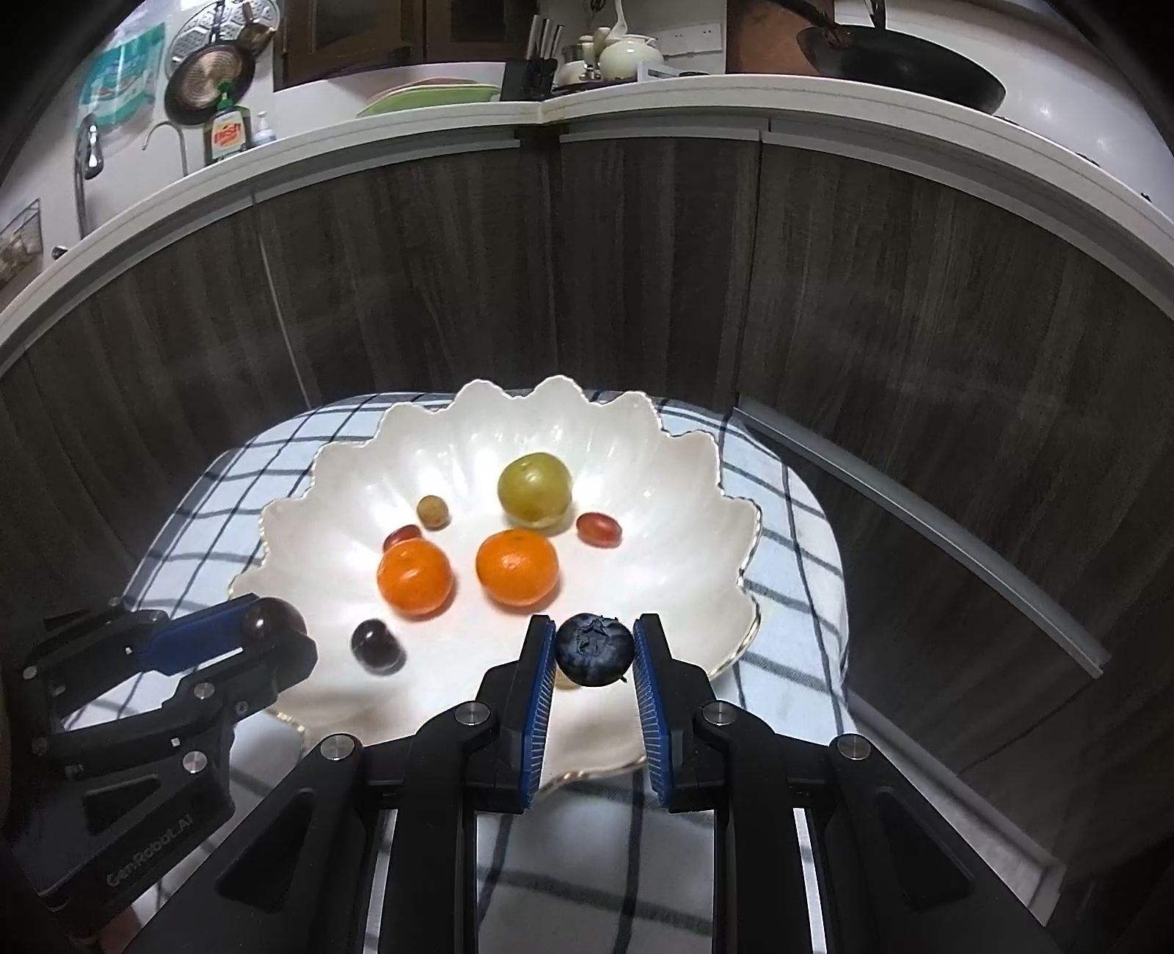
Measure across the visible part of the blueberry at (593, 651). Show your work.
Actual span ≈ 1.9 cm
Opposite edges: (587, 687), (600, 615)
Span in pixels = √((600 − 587)² + (687 − 615)²) = 73 px
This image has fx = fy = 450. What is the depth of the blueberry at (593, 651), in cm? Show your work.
Depth = focal length × actual span ÷ span in pixels = 450 × 1.9 ÷ 73 = 11.7 cm
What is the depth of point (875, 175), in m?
0.262
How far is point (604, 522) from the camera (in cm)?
27.7
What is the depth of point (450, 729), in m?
0.072
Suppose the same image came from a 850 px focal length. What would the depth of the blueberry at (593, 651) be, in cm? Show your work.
Depth = focal length × actual span ÷ span in pixels = 850 × 1.9 ÷ 73 = 22.1 cm
